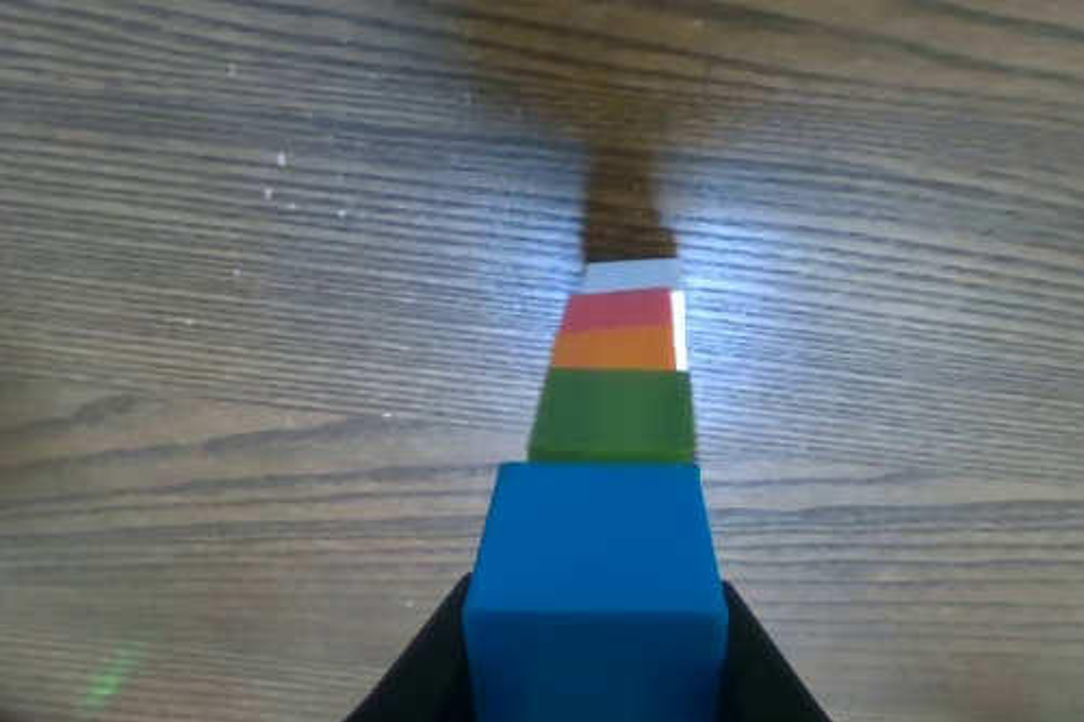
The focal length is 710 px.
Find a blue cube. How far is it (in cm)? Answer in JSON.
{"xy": [595, 614], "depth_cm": 7.3}
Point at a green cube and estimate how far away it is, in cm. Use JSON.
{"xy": [614, 415], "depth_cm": 11.2}
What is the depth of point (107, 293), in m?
0.211
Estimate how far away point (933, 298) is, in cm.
20.1
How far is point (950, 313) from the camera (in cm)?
20.3
